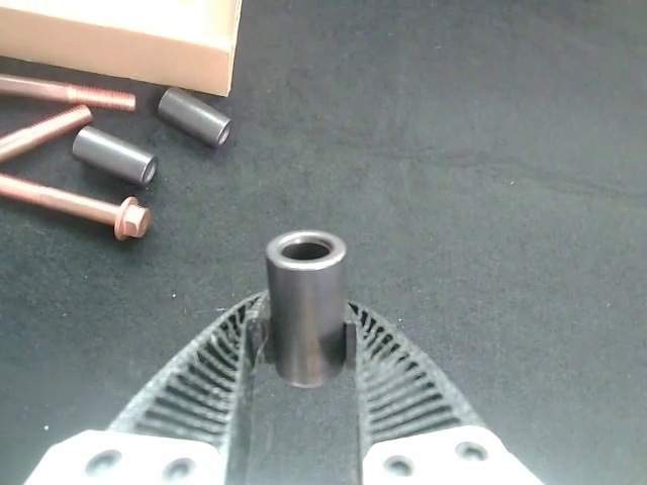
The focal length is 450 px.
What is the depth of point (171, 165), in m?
0.239
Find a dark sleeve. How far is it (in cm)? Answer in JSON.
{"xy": [306, 267], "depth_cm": 10.9}
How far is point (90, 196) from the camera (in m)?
0.223
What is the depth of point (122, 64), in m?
0.239
